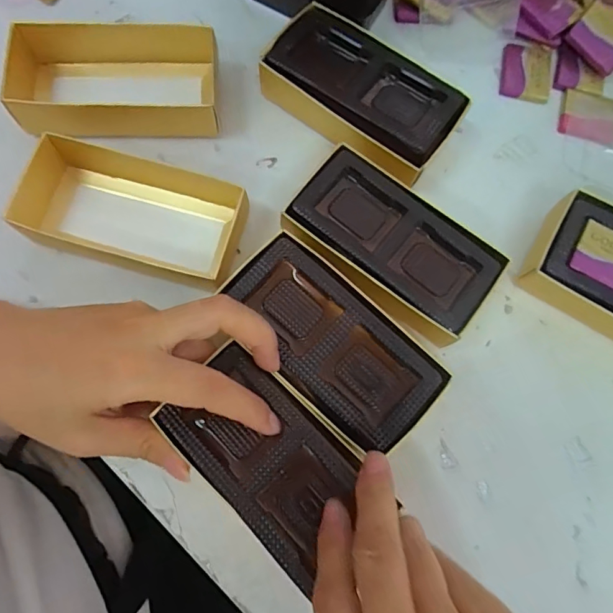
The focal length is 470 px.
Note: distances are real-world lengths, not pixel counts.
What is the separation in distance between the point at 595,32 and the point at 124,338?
0.35 m

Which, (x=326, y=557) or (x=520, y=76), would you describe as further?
(x=520, y=76)

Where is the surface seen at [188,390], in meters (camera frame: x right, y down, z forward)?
(-0.050, 0.035, 0.199)

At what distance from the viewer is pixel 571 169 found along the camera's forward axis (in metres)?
0.30

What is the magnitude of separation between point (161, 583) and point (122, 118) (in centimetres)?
30.8

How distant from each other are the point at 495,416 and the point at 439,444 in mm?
36

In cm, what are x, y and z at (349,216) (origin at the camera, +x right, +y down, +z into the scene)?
(2.3, -4.9, 25.8)

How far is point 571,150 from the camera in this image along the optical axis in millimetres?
304

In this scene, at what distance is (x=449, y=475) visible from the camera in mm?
253

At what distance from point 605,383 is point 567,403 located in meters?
0.03

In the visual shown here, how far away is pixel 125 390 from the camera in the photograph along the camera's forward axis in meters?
0.20

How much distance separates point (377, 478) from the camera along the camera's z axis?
19.3 centimetres

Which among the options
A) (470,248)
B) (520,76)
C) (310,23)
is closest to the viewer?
(470,248)

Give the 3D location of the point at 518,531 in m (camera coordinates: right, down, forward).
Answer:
(0.110, 0.117, 0.246)

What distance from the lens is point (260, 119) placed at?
0.30m

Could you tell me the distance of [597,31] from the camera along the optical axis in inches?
12.25

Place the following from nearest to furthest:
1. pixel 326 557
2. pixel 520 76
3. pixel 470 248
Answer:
pixel 326 557 → pixel 470 248 → pixel 520 76

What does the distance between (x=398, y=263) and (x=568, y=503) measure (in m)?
0.16

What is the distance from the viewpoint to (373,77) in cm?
27.4

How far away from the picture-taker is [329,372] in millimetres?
239

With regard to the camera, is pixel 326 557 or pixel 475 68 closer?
pixel 326 557

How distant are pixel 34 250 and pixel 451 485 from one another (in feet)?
0.87

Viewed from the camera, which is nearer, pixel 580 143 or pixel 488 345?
pixel 488 345
